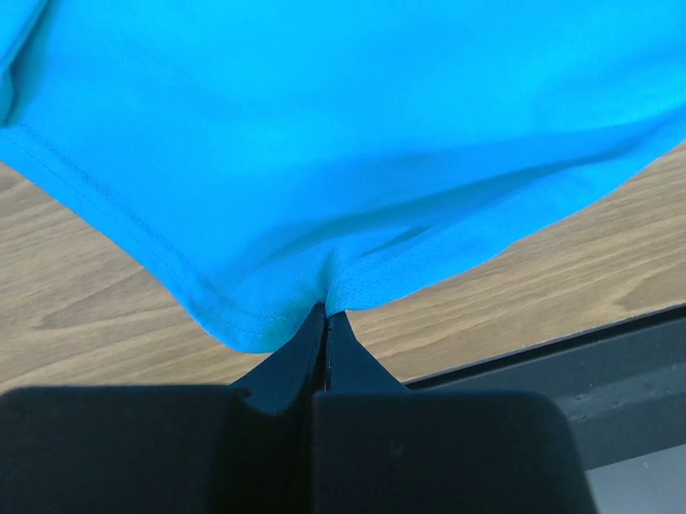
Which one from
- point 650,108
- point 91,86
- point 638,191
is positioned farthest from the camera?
point 638,191

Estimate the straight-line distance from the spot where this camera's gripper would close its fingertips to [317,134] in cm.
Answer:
8.6

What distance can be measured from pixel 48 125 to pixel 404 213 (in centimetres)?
16.1

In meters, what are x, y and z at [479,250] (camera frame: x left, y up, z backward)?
(-0.070, 0.006, -0.219)

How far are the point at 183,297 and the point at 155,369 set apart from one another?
5.9 cm

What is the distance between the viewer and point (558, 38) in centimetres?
17.8

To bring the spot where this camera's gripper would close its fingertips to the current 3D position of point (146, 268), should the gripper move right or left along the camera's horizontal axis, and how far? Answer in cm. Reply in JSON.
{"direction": "left", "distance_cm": 9.2}

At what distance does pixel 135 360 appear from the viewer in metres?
0.236

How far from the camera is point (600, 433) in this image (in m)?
0.304

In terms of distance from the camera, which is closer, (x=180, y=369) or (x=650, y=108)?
(x=650, y=108)

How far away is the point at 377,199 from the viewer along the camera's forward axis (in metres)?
0.203

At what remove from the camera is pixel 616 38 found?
18.0cm

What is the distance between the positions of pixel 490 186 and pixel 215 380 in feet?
0.616

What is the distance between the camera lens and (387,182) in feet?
0.658

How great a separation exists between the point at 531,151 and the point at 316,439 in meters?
0.203

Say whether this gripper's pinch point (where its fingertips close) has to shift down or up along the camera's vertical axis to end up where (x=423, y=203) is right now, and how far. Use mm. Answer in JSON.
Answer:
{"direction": "up", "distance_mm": 47}

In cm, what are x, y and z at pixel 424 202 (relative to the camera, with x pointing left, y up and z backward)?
(-3.9, 2.9, -20.5)

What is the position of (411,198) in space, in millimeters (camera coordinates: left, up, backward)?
(-32, 31, -205)

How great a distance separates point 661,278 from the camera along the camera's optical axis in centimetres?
25.1

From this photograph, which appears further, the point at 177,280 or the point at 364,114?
the point at 177,280

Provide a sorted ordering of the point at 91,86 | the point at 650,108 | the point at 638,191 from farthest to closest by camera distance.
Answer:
the point at 638,191 > the point at 650,108 > the point at 91,86

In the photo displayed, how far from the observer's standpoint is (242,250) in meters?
0.207

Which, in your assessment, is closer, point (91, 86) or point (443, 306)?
point (91, 86)

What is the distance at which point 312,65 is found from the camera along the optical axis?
17.6 cm

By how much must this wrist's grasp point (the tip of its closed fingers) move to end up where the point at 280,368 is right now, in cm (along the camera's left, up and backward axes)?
(0.8, -0.4, 6.0)

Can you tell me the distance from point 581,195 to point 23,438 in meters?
0.238

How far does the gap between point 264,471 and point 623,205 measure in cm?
24.3
